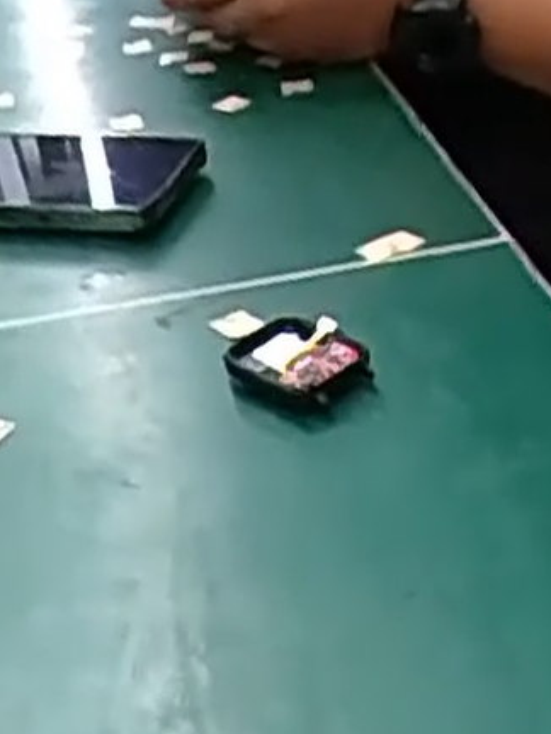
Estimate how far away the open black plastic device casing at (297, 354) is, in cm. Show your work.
Opposite edges: (223, 359), (370, 359)
Physical size ≈ 5.1 cm
Size in the image = 370 - 223 = 147 px
Focal length ≈ 1310 px
Depth = focal length × physical size / size in the image = 1310 × 5.1 / 147 = 45.4 cm
